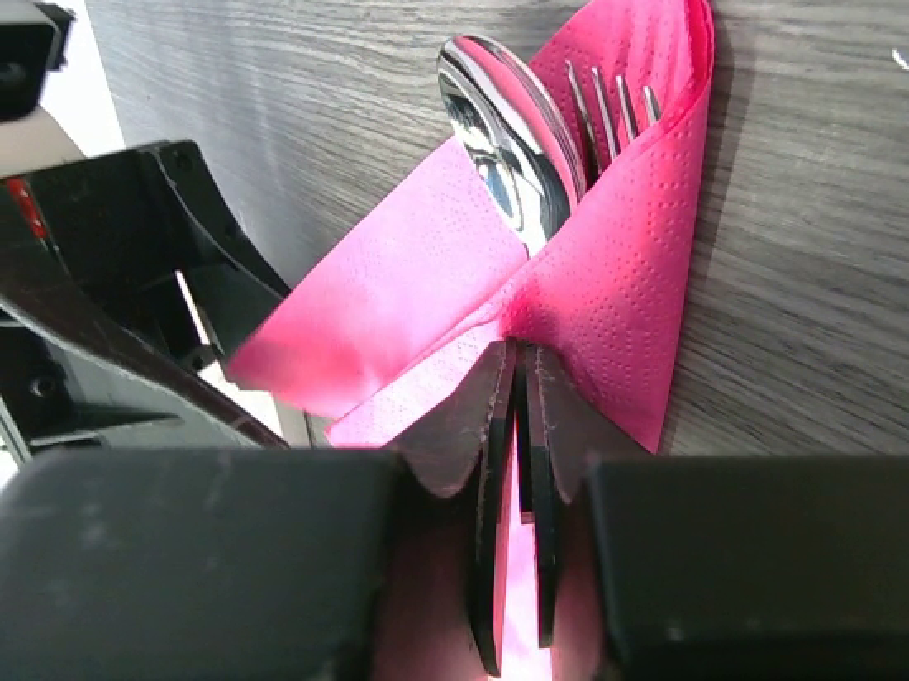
Are my fingertips within 0.92 inches of the fork?
No.

Tell me the sideways offset of the napkin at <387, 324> relative to the end effector. I need it in inches.
left by 1.5

What's the approach distance from the fingertips to the shiny utensil at <508, 123>, in inches? Just the number.
0.4

Tell me whether the jaws would still fall short of the napkin once pushed 2 inches along their axis.
No.

